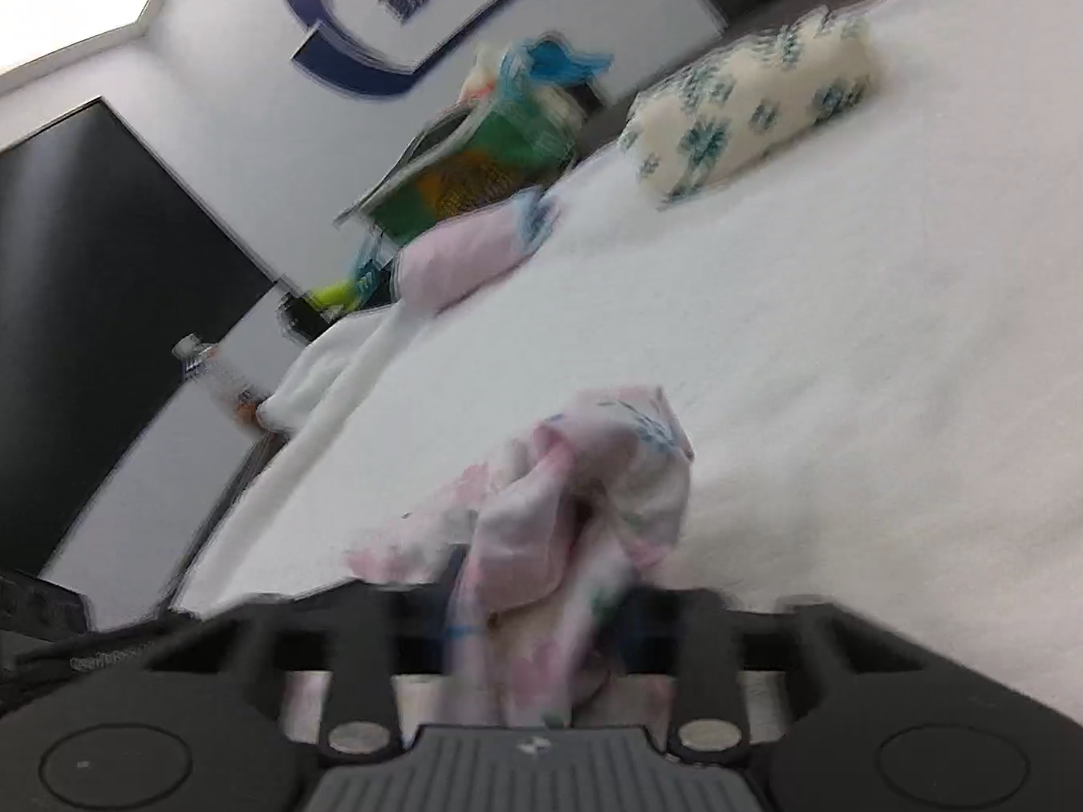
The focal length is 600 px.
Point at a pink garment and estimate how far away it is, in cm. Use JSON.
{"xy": [473, 249], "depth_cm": 52.6}
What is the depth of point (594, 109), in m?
1.60
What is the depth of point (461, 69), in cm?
230.5
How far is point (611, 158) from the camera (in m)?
0.55
